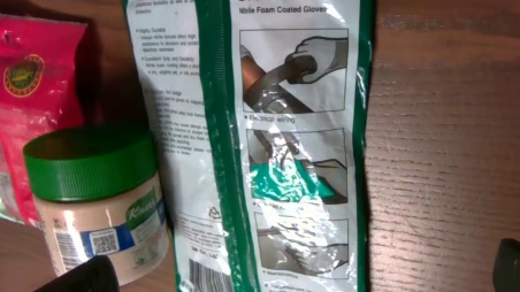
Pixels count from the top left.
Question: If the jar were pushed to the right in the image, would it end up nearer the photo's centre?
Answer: yes

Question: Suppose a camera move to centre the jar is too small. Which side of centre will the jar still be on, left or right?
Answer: left

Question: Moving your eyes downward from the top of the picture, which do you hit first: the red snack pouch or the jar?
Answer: the red snack pouch

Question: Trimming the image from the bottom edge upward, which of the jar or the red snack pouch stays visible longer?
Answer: the red snack pouch

